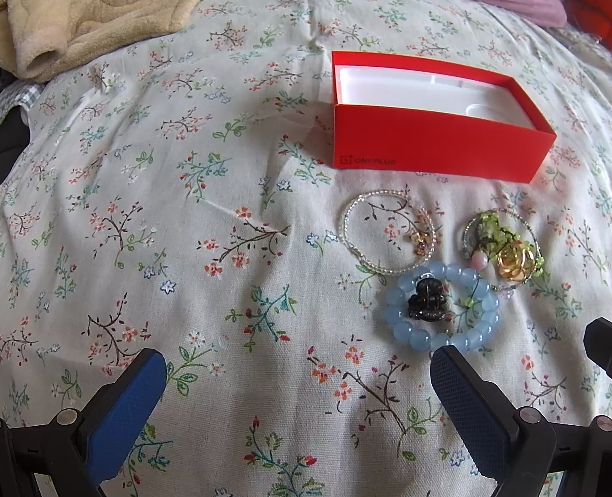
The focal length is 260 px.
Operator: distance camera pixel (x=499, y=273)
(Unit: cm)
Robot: 18.3 cm, roughly.
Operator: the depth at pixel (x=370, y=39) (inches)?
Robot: Looks like 13.0 in.
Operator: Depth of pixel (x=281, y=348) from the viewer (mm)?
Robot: I'd say 163 mm.
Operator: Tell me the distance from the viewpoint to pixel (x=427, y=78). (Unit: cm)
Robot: I'd estimate 23.5 cm.
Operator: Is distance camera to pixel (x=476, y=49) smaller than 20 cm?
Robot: nope
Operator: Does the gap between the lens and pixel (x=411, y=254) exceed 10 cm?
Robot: yep
